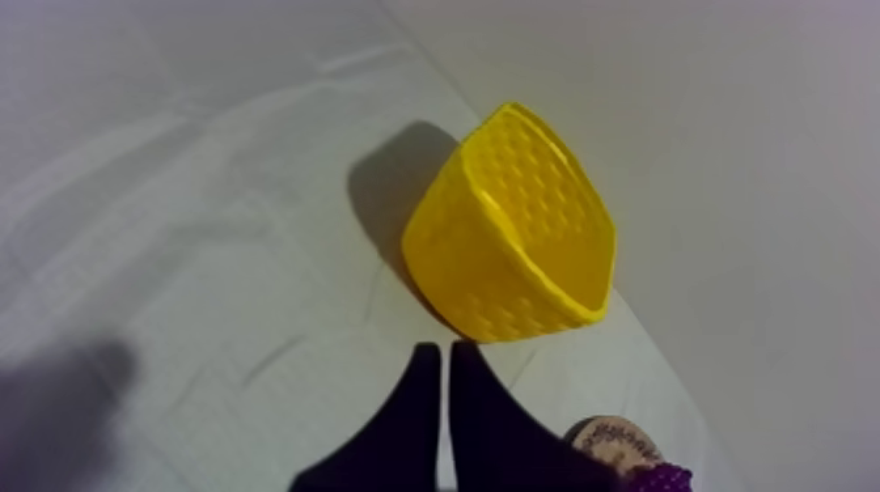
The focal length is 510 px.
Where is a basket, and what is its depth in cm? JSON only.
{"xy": [533, 280], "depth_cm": 36.9}
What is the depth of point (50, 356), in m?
0.205
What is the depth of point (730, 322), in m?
0.718
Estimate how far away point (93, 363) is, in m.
0.223
